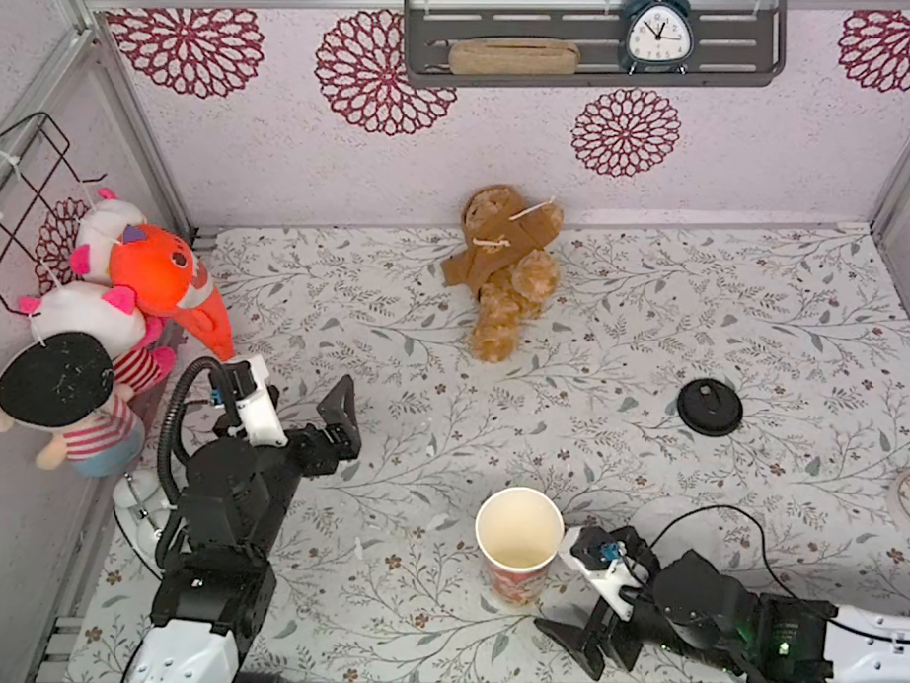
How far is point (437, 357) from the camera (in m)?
1.077
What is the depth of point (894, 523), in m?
0.913
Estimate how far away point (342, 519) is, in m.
0.917
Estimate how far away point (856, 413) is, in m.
1.019
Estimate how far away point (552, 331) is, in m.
1.110
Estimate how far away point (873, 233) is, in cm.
126.6
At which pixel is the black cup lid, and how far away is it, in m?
(709, 407), 1.007 m
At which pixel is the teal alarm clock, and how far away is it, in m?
(658, 35), 0.916 m
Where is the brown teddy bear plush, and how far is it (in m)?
(505, 254), 1.091 m
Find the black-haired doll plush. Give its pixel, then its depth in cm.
(69, 385), 78.4 cm
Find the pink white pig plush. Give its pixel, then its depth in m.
(88, 303), 0.858 m
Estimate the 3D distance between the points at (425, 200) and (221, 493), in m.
0.738
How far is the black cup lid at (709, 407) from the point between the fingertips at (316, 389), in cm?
53.0
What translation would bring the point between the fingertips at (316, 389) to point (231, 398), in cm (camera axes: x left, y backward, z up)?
3.9, 14.8, 1.0
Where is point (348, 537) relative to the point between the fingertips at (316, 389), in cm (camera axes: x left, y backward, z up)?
-1.6, -9.6, -19.4
